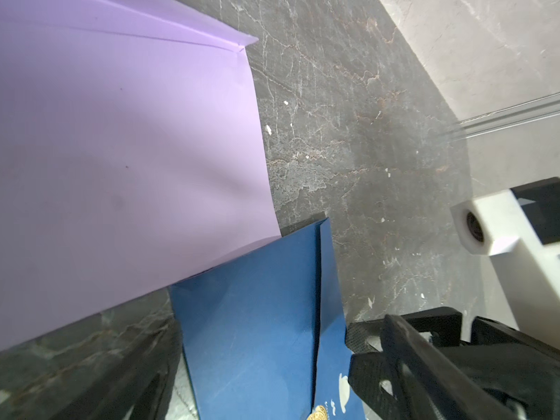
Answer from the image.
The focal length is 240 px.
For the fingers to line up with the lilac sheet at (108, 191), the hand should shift 64 mm left.
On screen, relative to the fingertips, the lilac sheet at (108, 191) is higher.
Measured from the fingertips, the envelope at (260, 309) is 33 mm away.
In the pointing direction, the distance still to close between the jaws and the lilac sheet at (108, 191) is 16 mm.
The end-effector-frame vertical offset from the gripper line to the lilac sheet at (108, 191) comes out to 52 mm up.
